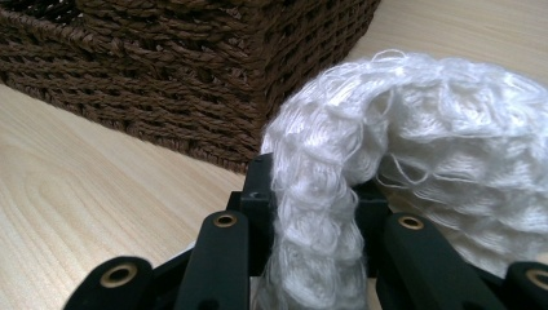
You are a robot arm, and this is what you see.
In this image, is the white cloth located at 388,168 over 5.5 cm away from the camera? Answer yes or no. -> yes
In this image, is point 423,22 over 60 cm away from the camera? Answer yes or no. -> no
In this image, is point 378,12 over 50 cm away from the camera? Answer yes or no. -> no
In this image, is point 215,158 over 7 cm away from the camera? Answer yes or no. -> yes
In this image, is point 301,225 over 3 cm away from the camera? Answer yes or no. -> yes
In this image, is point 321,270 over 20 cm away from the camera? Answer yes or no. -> no
